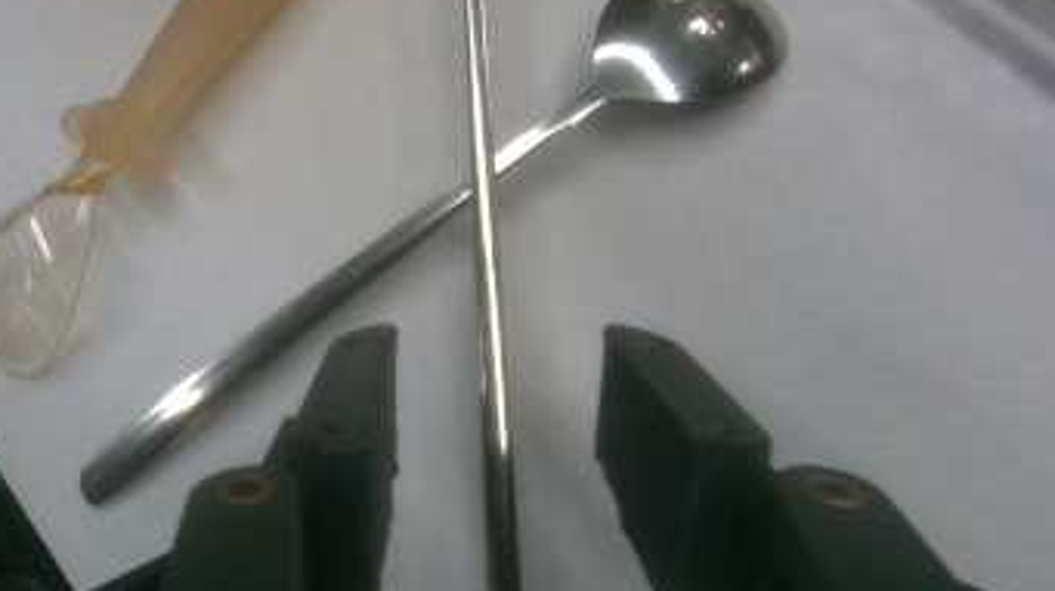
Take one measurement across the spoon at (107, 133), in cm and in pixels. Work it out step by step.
Physical size ≈ 2.3 cm
Endpoints: (72, 110), (157, 166)
Size in the image = √((157 - 72)² + (166 - 110)²) = 102 px
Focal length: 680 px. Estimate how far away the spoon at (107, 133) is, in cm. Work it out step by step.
Distance from the camera = focal length × physical size / size in the image = 680 × 2.3 / 102 = 15.3 cm
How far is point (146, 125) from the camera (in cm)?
14.4
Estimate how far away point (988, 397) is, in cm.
12.8
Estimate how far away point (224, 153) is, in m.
0.15
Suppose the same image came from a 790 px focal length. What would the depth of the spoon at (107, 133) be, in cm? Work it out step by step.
Distance from the camera = focal length × physical size / size in the image = 790 × 2.3 / 102 = 17.8 cm
